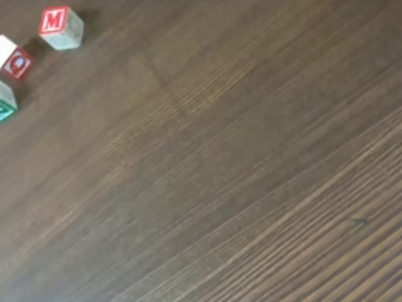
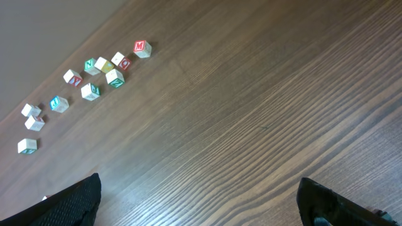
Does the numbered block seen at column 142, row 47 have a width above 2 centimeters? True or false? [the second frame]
True.

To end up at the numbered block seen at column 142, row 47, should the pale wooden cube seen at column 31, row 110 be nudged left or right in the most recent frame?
Right.

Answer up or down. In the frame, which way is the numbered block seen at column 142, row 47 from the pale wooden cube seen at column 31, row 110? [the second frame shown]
Up.

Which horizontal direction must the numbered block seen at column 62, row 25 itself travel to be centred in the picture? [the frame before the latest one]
Right.

